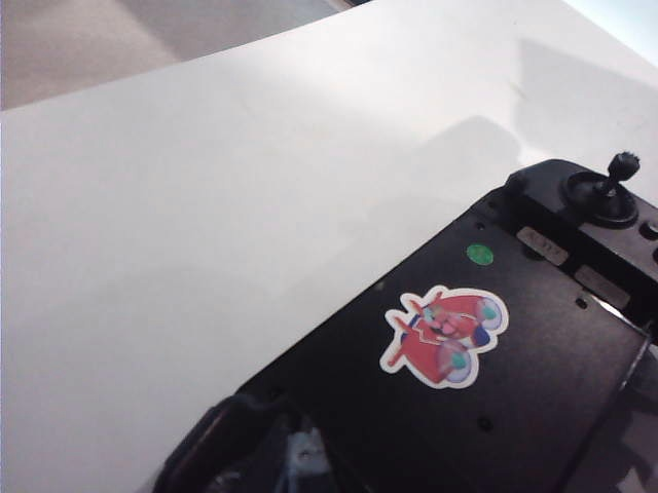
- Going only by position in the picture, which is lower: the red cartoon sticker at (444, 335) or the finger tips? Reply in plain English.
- The finger tips are lower in the picture.
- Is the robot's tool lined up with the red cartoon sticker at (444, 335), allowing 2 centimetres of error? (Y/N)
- N
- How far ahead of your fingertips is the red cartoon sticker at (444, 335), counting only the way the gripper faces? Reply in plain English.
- Depth-wise, along the approach, the red cartoon sticker at (444, 335) lies in front of the fingers by 0.052 metres.
